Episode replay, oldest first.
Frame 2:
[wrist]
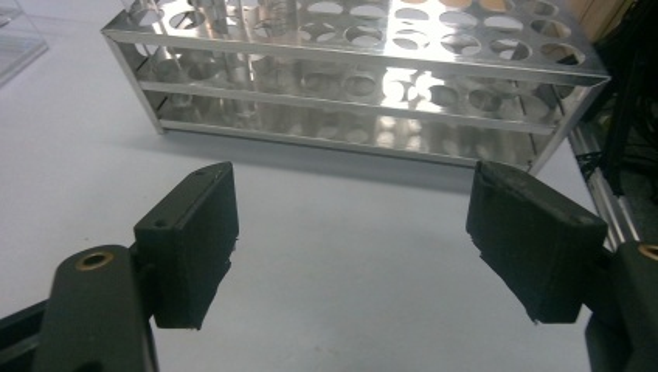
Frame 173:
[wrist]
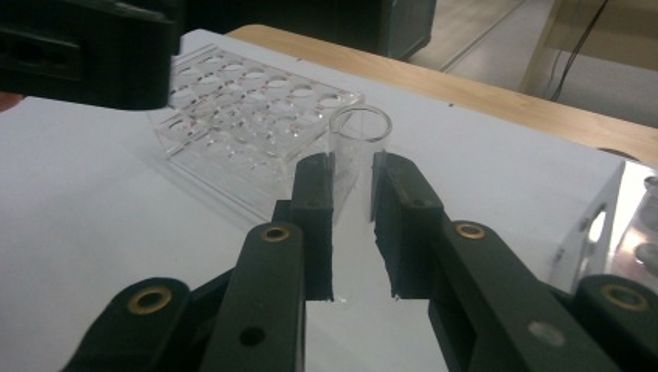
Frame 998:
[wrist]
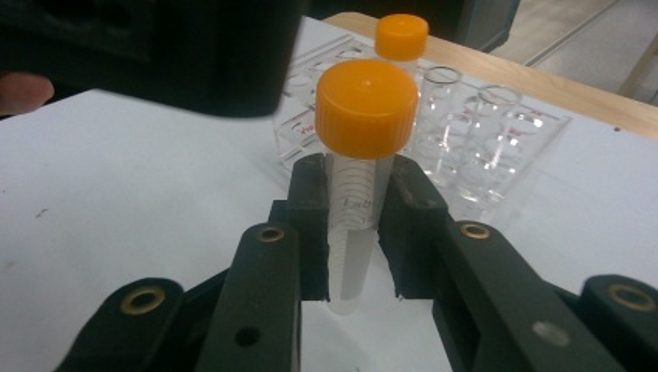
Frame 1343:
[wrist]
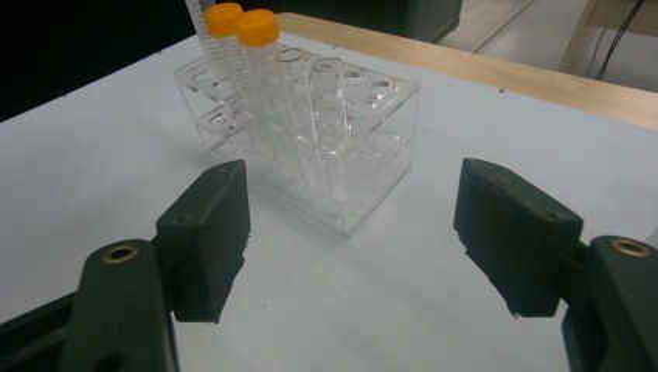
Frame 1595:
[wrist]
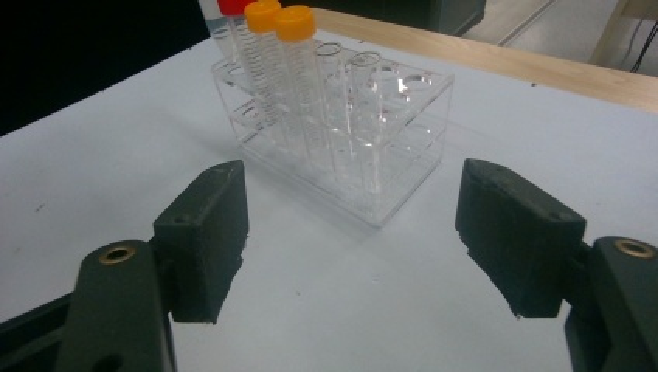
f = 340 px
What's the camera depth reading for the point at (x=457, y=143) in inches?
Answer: 10.6 in
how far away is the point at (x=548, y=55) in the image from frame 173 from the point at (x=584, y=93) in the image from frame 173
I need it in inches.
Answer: 21.5 in
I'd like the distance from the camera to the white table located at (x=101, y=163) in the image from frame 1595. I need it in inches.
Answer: 11.9 in
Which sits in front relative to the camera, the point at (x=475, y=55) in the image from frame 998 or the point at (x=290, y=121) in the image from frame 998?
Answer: The point at (x=290, y=121) in the image from frame 998
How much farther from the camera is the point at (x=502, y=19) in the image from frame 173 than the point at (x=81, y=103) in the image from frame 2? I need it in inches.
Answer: 85.2 in
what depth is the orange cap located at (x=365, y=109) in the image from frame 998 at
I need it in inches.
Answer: 2.2 in
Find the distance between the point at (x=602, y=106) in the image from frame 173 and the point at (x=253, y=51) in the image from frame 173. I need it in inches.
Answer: 71.1 in
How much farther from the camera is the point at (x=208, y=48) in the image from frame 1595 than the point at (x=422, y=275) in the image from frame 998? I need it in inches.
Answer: 14.6 in
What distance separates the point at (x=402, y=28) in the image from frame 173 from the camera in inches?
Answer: 63.0 in
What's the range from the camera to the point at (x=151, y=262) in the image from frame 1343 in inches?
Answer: 2.5 in
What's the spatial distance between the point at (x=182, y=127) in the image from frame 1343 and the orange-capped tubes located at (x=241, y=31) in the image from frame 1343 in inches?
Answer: 7.2 in
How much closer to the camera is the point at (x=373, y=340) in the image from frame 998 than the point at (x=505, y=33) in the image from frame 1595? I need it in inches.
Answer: 66.0 in
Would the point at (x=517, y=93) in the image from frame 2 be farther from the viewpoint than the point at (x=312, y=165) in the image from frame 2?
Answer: No
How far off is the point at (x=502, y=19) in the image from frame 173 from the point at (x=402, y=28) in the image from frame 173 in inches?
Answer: 50.9 in
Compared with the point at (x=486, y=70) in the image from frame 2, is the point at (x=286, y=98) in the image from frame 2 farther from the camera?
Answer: Yes
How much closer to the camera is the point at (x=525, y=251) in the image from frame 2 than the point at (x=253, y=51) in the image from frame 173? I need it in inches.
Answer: 14.4 in
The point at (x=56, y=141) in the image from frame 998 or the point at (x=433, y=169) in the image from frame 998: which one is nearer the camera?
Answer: The point at (x=433, y=169) in the image from frame 998
